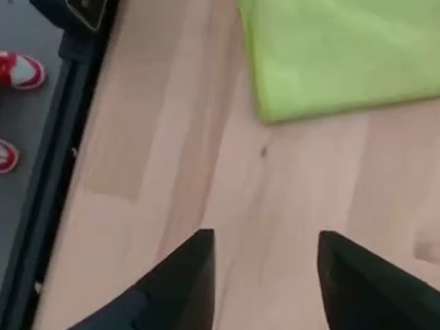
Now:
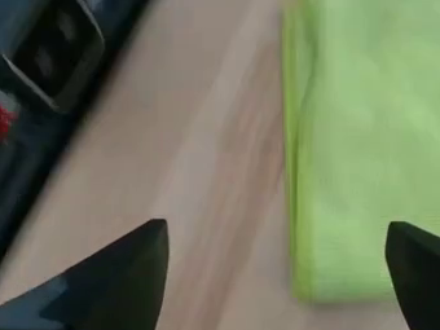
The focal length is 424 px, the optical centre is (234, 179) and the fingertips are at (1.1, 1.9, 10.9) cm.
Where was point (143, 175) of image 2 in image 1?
[157, 67]
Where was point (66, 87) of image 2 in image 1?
[100, 14]
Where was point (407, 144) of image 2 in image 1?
[319, 20]
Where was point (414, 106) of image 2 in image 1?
out of view
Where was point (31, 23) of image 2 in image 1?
out of view
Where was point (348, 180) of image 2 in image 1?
[285, 48]
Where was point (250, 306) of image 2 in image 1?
[236, 132]
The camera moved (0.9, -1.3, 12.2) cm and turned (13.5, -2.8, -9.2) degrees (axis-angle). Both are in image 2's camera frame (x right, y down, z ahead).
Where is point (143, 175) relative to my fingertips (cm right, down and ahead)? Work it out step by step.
Match in image 1: (157, 67)
Lens distortion: small
Without the rotation = (157, 67) rotated by (-13.5, 2.8, 9.2) degrees = (191, 161)
Shift in x = 191 - 143 = 48 px
Pixels from centre = 191 - 234 = -43 px
Depth = (focal length * move right - pixels from centre * move ahead) / shift = (424 * 0.9 - (-43) * 12.2) / 48 = (381.6 - (-524.6)) / 48 = 906.2 / 48 = 18.9 cm
Right of the camera = (x - centre x) * depth / focal length = (143 - 234) * 18.9 / 424 = -4.1 cm
Down from the camera = (y - centre y) * depth / focal length = (175 - 179) * 18.9 / 424 = -0.2 cm
Offset = (right, down, depth) - fingertips = (-4.1, -0.2, 18.9) - (1.1, 1.9, 10.9) = (-5.2, -2.1, 8.0) cm
Would closing now pinch that exact spot? no
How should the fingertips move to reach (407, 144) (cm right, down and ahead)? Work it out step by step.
Match in image 1: (319, 20)
Lens distortion: small
Without the rotation = (319, 20) rotated by (-13.5, 2.8, 9.2) degrees = (351, 141)
Shift in x = 351 - 407 = -56 px
Pixels from centre = 351 - 234 = 117 px
Depth = (focal length * move right - pixels from centre * move ahead) / shift = (424 * 0.9 - 117 * 12.2) / (-56) = (381.6 - 1427.4) / (-56) = -1045.8 / (-56) = 18.7 cm
Right of the camera = (x - centre x) * depth / focal length = (407 - 234) * 18.7 / 424 = 7.6 cm
Down from the camera = (y - centre y) * depth / focal length = (144 - 179) * 18.7 / 424 = -1.5 cm
Offset = (right, down, depth) - fingertips = (7.6, -1.5, 18.7) - (1.1, 1.9, 10.9) = (6.5, -3.4, 7.8) cm
Would closing now pinch that exact spot? no
